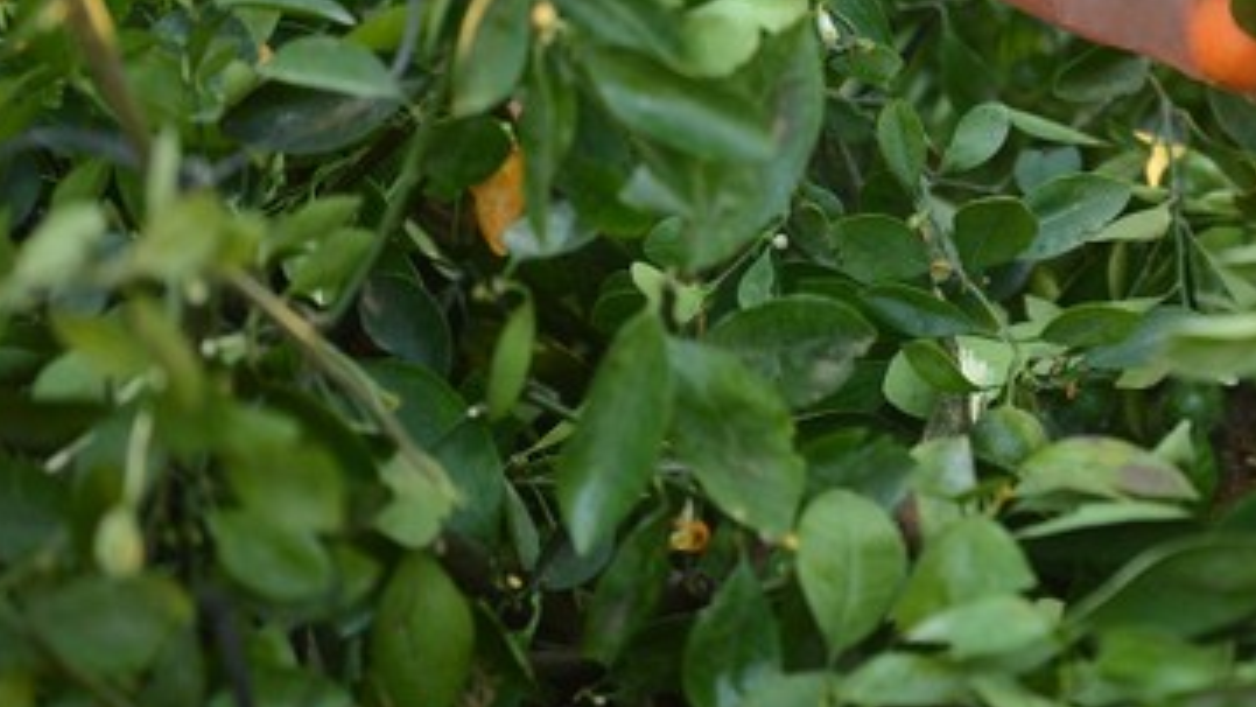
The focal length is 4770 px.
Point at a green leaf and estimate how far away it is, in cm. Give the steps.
Pixel: (617, 435)
Endpoints: (582, 554), (648, 309)
Apparent span = √((648 − 582)² + (554 − 309)²) = 254 px
Actual span ≈ 8.0 cm
Distance from the camera = focal length × actual span ÷ apparent span = 4770 × 8.0 ÷ 254 = 150.2 cm
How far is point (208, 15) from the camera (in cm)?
163.9
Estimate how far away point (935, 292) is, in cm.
171.0
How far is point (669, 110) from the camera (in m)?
1.463
